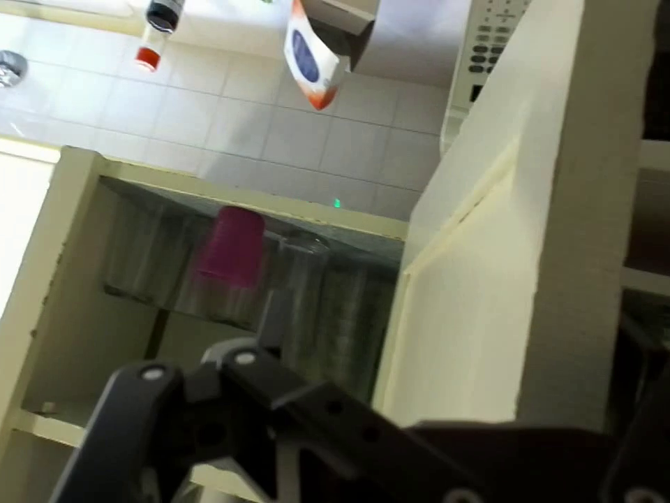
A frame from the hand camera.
the point at (312, 124) → the point at (14, 223) length (inches): 25.7
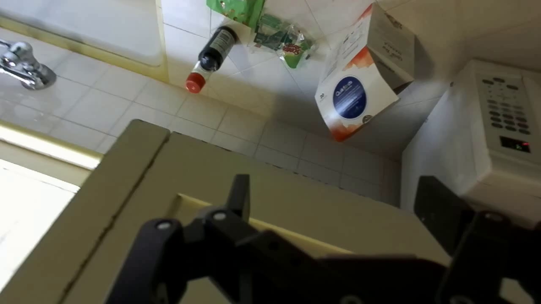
the faucet seen at (38, 76) → the closed door seen at (316, 206) length (inches): 28.3
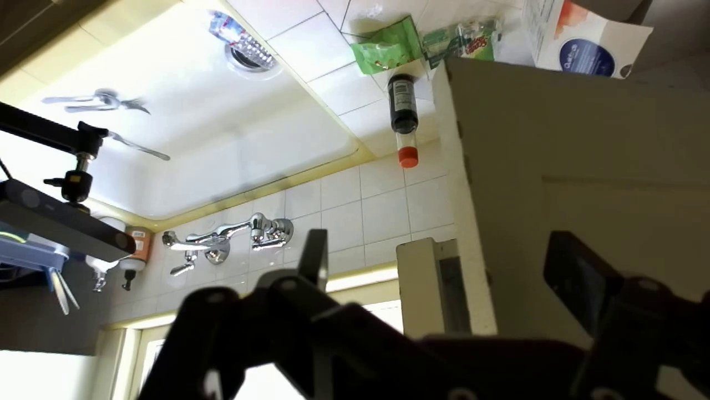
the point at (373, 254) → the sink seen at (239, 134) length (inches): 19.9
